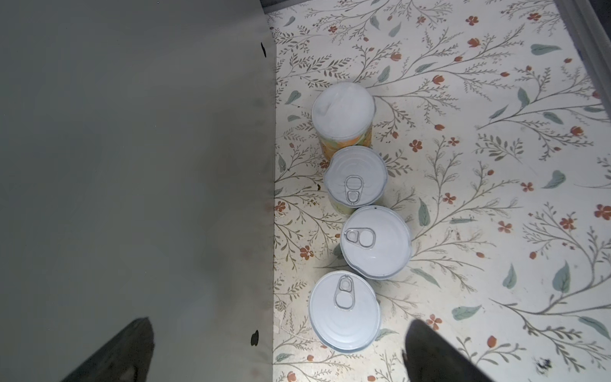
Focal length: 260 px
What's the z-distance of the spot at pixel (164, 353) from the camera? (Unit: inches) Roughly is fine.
6in

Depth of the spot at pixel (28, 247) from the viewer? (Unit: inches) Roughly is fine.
3in

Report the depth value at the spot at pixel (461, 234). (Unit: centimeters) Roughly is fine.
34cm

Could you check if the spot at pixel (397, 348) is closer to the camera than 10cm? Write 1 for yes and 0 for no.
0

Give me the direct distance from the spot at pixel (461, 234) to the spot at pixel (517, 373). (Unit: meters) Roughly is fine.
0.14m

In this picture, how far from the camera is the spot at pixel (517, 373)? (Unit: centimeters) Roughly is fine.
29cm

